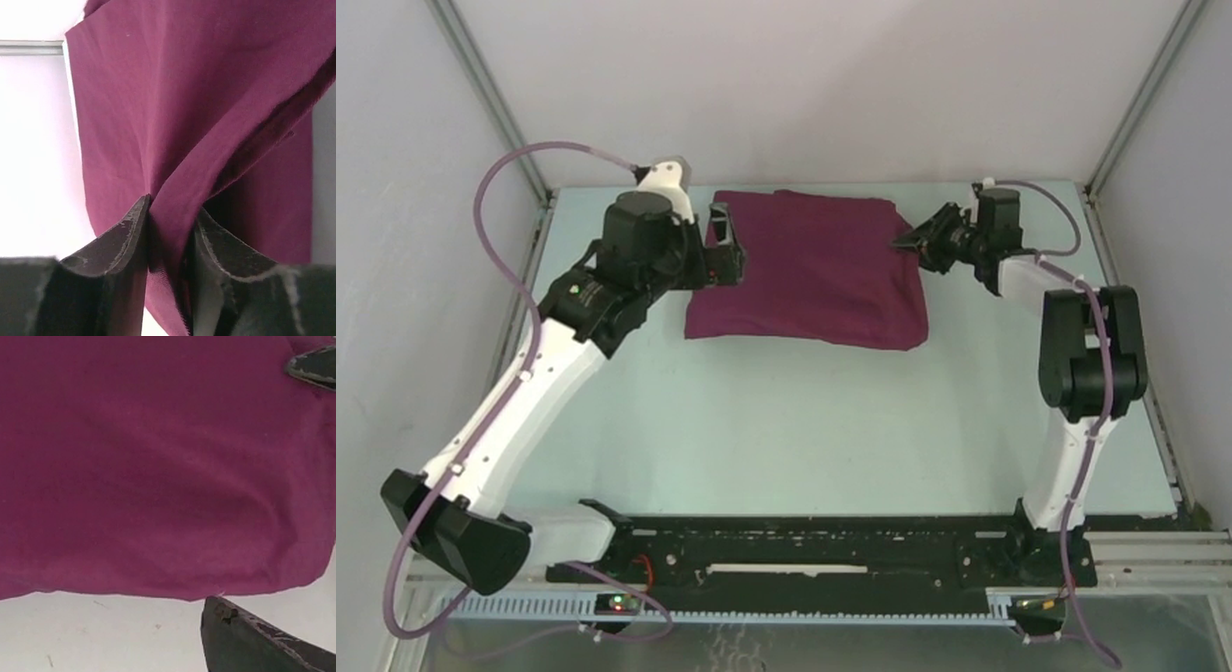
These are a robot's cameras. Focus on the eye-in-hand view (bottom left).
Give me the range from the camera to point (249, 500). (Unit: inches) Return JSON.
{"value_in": 17.7}
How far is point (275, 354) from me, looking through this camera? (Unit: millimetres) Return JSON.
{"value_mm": 492}
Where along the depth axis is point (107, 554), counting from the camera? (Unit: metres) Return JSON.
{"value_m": 0.384}
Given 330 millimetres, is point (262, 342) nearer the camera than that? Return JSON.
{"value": false}
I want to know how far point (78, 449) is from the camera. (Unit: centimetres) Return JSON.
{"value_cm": 40.8}
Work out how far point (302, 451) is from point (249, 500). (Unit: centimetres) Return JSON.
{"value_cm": 6.0}
